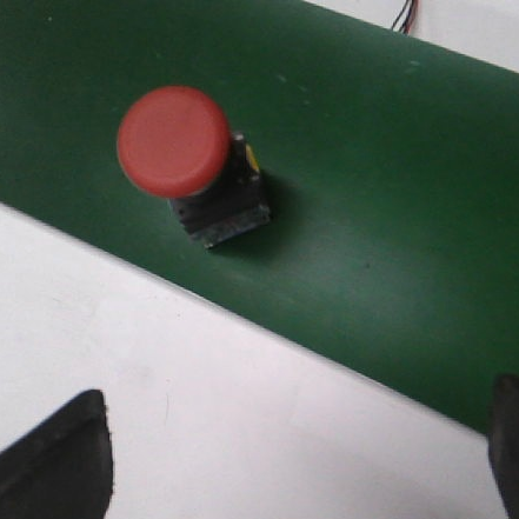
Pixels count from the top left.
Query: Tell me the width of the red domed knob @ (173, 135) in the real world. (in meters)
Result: About 0.038 meters.
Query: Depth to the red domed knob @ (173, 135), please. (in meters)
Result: About 0.194 meters.
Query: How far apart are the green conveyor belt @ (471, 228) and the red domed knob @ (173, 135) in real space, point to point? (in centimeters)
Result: About 13.0 centimeters.
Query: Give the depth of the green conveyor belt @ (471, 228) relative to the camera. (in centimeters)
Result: About 24.6 centimeters.
